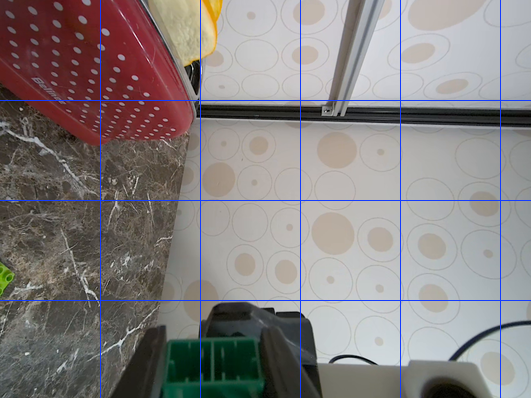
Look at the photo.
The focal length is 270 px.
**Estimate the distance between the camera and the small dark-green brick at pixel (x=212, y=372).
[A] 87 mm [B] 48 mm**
A

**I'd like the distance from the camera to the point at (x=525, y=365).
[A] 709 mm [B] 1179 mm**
A

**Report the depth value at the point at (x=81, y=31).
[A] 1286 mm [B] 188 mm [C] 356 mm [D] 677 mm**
B

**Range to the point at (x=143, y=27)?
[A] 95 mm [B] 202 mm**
B

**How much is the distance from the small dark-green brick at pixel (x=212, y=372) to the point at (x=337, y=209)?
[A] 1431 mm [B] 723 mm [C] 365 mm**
B

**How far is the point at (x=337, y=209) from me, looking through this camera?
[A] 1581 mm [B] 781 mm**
B

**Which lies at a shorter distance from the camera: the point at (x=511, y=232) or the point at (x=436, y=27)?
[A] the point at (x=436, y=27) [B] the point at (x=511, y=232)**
A

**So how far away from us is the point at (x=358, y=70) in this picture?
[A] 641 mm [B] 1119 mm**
A

